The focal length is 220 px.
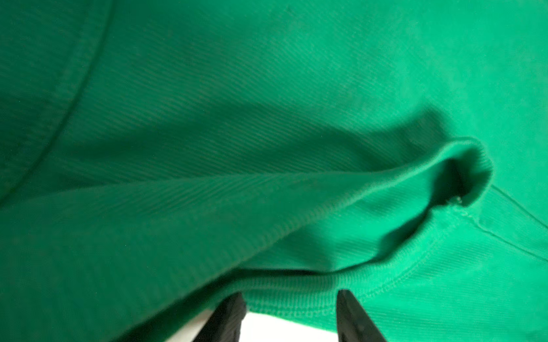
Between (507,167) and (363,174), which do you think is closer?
(363,174)

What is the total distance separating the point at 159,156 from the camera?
0.270 feet

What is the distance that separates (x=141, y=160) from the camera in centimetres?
8.1

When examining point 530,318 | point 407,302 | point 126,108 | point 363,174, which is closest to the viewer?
point 126,108

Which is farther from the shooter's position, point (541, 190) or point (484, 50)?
point (541, 190)

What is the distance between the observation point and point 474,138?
0.118 metres

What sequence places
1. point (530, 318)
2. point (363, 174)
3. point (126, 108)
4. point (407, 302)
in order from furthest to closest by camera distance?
point (530, 318) → point (407, 302) → point (363, 174) → point (126, 108)

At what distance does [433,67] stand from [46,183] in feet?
0.526

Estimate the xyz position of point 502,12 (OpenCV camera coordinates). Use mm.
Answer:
(122, -79, 113)

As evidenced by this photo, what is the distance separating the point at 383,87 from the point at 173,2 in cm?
8.6

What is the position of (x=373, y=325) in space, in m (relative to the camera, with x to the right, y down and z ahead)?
(0.033, 0.047, 0.069)

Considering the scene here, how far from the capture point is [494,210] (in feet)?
0.427

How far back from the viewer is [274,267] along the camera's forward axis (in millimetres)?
101

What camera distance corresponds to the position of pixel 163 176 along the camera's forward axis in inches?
3.29

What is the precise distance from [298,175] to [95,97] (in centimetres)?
7.4

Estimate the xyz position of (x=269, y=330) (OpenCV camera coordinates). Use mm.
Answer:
(-2, 73, 107)

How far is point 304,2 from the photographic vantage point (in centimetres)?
8.7

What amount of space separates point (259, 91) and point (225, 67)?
0.046 ft

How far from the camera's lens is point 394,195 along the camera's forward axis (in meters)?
0.108

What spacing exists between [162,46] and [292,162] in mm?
60

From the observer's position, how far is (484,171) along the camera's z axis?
11.4 cm

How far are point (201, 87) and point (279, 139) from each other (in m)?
0.034

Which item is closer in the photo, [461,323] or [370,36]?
[370,36]
